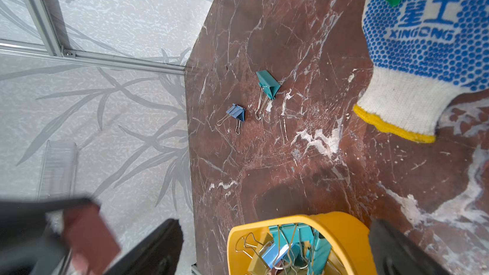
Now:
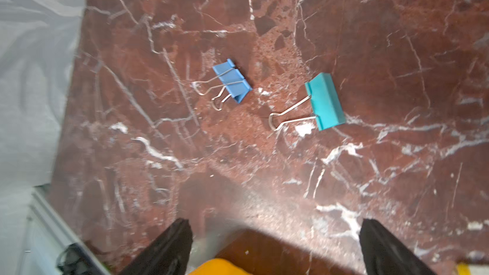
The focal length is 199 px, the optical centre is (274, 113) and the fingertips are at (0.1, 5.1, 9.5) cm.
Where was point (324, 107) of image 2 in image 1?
[264, 85]
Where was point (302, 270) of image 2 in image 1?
[302, 193]
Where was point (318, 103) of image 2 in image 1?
[263, 86]
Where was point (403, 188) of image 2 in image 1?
[315, 92]
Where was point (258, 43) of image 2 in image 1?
[240, 85]
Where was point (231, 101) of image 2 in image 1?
[241, 124]
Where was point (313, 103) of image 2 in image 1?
[264, 89]
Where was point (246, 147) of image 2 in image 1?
[254, 142]
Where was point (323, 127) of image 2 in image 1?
[273, 97]
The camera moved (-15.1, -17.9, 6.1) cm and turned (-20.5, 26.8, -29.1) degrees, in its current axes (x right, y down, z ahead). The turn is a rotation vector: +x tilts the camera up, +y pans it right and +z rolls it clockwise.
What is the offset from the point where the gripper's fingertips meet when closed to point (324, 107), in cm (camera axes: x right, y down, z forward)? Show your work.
Same point in image 1: (264, 85)
Lens distortion: small
With the camera's turn undone = (264, 85) rotated by (20.5, -26.8, 29.1) degrees = (198, -32)
Disparity in y = -32 - 107 = -139 px
Pixels from centre = -32 - 113 = -145 px
Depth = (focal length × move down - pixels from centre × move ahead) / disparity = (199 × (-17.9) - (-145) × 6.1) / (-139) = (-3562.1 - (-884.5)) / (-139) = -2677.6 / (-139) = 19.3 cm
Right of the camera = (x - centre x) × depth / focal length = (324 - 274) × 19.3 / 199 = 4.8 cm
Down from the camera = (y - centre y) × depth / focal length = (107 - 113) × 19.3 / 199 = -0.6 cm
Offset = (right, down, depth) - fingertips = (4.8, -0.6, 19.3) - (0.1, 5.1, 9.5) = (4.7, -5.7, 9.8) cm
Between the fingers? no
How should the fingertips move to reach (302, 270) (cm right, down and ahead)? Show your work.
Same point in image 1: (302, 193)
Lens distortion: small
With the camera's turn undone = (302, 193) rotated by (20.5, -26.8, 29.1) degrees = (185, 102)
Disparity in y = 102 - 270 = -168 px
Pixels from centre = 102 - 113 = -11 px
Depth = (focal length × move down - pixels from centre × move ahead) / disparity = (199 × (-17.9) - (-11) × 6.1) / (-168) = (-3562.1 - (-67.1)) / (-168) = -3495 / (-168) = 20.8 cm
Right of the camera ≈ 3.0 cm
Down from the camera ≈ 15.3 cm
Offset = (right, down, depth) - fingertips = (3.0, 15.3, 20.8) - (0.1, 5.1, 9.5) = (2.9, 10.2, 11.3) cm
Between the fingers? no
